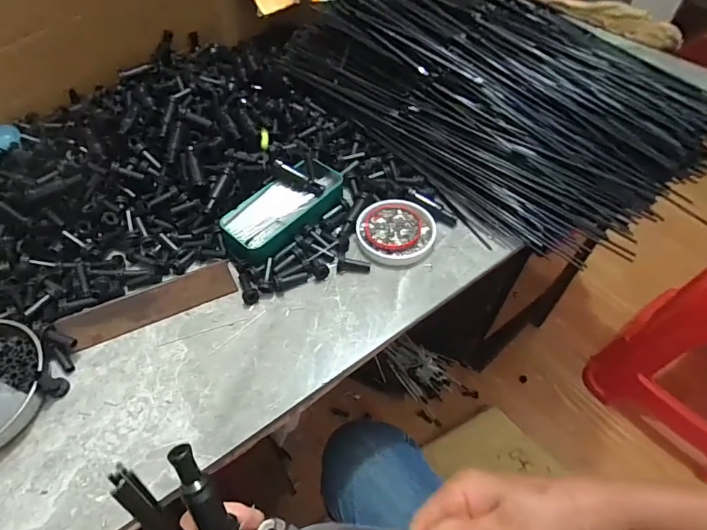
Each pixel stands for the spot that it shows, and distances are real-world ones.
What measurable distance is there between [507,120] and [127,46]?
23.52 inches

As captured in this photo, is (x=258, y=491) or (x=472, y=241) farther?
(x=258, y=491)

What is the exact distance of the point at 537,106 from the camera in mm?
593

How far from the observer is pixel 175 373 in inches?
16.49

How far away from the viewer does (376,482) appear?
0.518 m

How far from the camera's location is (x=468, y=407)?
121.2cm

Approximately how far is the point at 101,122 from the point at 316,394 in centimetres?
46.0

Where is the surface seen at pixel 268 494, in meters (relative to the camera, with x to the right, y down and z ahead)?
(-0.199, 0.536, 0.982)

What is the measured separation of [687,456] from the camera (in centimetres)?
120.8

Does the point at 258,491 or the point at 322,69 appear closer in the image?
the point at 322,69

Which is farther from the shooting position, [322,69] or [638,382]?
[638,382]

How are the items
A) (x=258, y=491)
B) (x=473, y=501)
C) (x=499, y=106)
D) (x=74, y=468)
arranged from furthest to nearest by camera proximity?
(x=258, y=491) > (x=499, y=106) > (x=74, y=468) > (x=473, y=501)

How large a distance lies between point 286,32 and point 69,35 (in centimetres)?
34.1

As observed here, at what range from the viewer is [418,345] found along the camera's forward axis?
122.1 centimetres

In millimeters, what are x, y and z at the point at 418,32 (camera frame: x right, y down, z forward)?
(93, -342, 667)

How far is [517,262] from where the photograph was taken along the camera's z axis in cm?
82.8

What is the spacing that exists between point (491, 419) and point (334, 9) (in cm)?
103.5

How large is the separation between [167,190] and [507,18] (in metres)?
0.553

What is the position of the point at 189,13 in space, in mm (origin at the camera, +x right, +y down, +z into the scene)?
(-272, -415, 718)

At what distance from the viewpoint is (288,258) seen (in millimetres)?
494

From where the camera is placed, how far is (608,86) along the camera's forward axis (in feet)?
1.927

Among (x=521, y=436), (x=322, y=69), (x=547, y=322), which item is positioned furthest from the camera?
(x=547, y=322)

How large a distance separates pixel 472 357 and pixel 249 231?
85.3 cm
